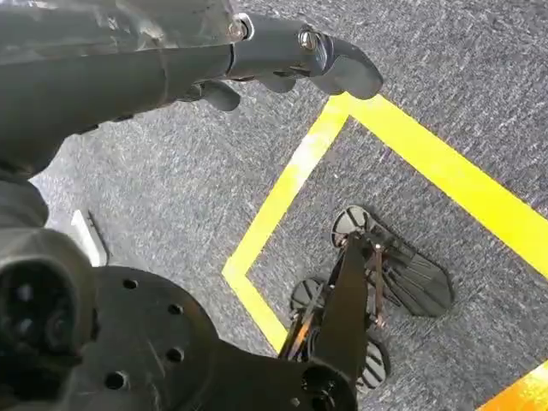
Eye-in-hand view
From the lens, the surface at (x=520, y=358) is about 49.1 cm away.
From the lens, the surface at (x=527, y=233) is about 48.4 cm away.
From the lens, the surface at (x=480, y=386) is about 52.7 cm away.
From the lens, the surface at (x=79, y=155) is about 141.8 cm away.
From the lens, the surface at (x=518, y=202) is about 49.0 cm away.
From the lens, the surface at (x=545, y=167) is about 47.0 cm away.
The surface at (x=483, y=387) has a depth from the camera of 52.4 cm.
